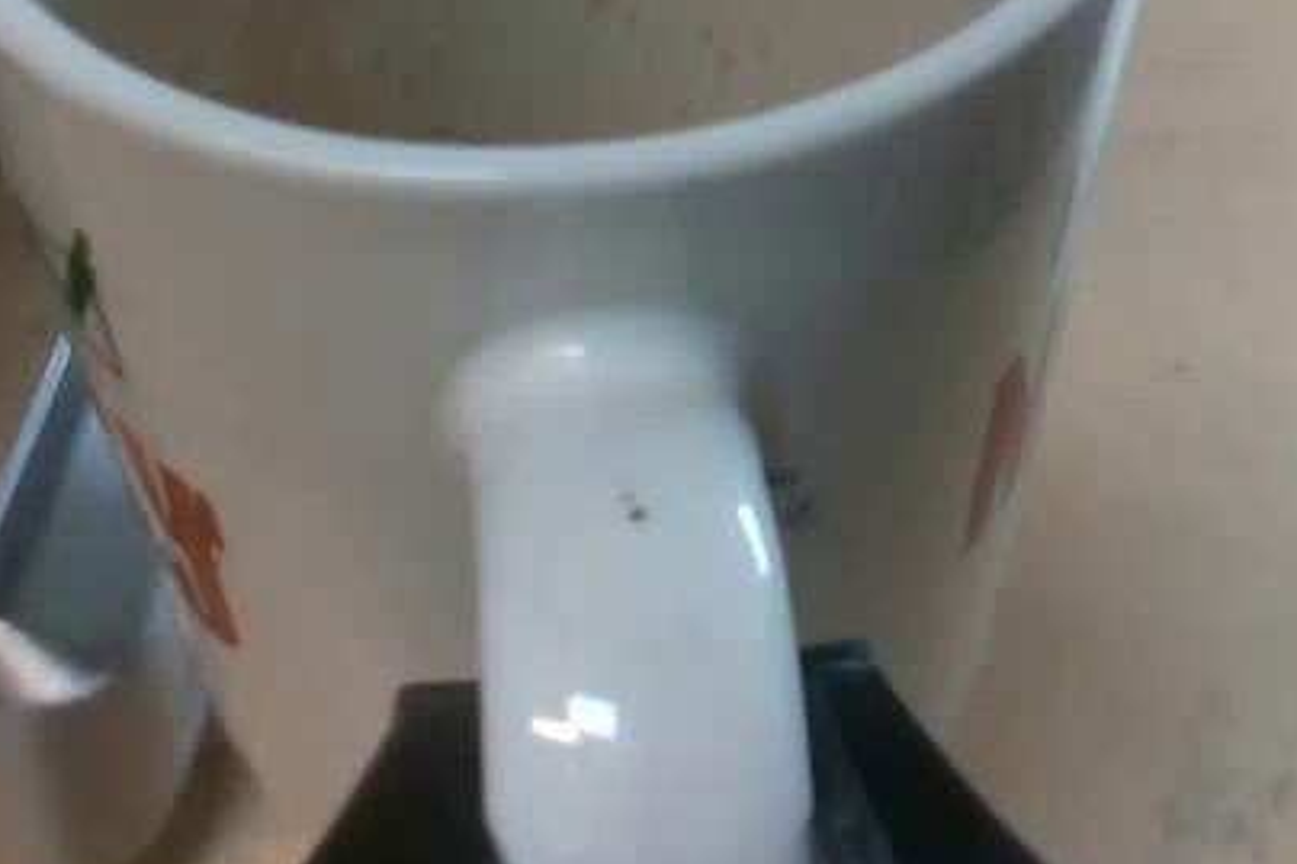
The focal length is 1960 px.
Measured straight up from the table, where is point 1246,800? 0.000 m.
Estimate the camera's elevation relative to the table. 0.279 m.
